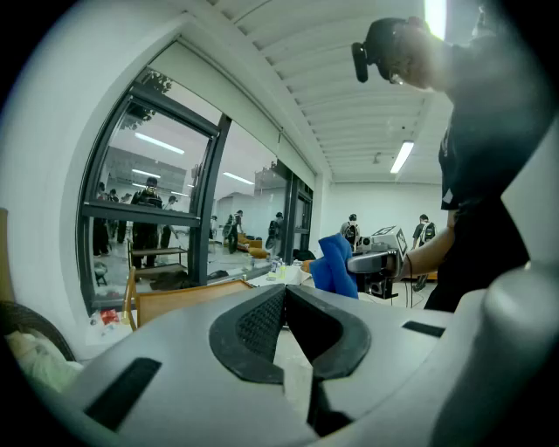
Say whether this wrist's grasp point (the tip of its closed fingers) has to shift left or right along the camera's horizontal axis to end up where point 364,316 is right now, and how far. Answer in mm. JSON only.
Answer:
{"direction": "right", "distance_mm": 34}

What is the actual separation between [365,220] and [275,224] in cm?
260.9

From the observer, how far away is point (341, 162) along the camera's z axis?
305.3 cm

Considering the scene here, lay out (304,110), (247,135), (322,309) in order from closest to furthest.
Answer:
1. (322,309)
2. (247,135)
3. (304,110)

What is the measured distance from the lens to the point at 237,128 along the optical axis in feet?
4.217

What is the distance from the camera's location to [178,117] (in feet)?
2.333

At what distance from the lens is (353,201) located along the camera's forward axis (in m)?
3.518

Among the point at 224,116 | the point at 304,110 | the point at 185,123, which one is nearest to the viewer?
the point at 185,123

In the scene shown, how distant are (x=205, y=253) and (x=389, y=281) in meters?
1.193

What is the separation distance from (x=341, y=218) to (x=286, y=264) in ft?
7.145

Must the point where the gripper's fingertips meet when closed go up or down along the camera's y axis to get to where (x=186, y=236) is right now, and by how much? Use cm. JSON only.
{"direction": "down", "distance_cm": 8.3}

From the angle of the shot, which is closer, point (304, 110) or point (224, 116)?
point (224, 116)

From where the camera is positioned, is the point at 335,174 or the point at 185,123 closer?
the point at 185,123

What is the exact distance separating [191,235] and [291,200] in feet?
6.095

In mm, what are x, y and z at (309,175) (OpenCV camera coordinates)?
(631, -1099, 2975)

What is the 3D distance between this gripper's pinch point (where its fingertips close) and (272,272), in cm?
182.0

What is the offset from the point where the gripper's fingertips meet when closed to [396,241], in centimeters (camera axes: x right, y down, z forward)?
(22.5, -1.2, 11.1)

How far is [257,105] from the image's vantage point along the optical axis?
1.328 metres

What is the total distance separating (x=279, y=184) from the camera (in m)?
2.338

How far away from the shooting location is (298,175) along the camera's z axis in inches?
96.23

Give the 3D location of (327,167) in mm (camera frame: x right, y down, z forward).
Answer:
(1194, -1472, 3311)

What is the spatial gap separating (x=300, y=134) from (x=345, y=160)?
1.540 metres

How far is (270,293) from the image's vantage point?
9.0 centimetres

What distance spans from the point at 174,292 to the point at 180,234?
0.647 m

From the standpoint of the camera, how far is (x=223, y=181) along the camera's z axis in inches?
49.52

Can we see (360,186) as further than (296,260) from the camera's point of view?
Yes

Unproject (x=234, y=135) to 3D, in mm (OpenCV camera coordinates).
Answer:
(-545, -972, 1287)
